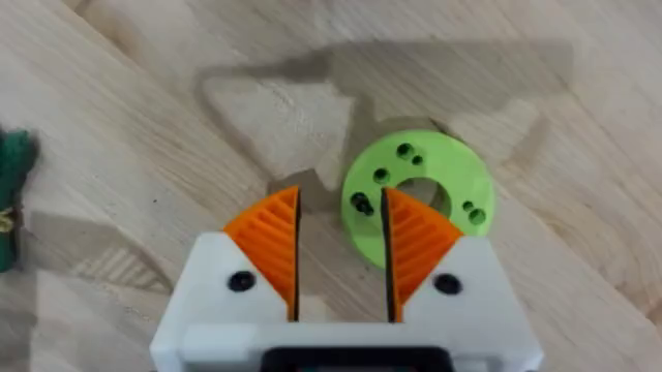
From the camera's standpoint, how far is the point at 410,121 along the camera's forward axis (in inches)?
8.95

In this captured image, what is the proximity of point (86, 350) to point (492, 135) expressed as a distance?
317 mm

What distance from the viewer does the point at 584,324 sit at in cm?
25.7

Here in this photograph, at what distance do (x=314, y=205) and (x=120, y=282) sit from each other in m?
0.146

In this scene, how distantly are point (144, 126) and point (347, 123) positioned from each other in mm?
124

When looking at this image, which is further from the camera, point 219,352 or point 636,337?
point 636,337

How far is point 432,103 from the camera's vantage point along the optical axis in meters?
0.224

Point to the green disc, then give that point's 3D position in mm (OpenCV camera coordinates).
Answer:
(455, 191), at (69, 6, 216)

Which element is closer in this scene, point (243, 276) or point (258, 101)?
point (243, 276)

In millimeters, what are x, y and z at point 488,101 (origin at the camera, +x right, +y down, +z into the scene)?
(91, -47, 223)

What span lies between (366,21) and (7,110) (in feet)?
0.738

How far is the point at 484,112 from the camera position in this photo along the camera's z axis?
8.85 inches

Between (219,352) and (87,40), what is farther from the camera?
(87,40)

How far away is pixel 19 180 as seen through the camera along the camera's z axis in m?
0.239

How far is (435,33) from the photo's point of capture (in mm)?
215

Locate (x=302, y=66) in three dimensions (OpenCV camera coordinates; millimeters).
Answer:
(-19, -67, 221)

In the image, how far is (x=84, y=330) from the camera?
26.9 centimetres

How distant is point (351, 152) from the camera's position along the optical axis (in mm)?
233
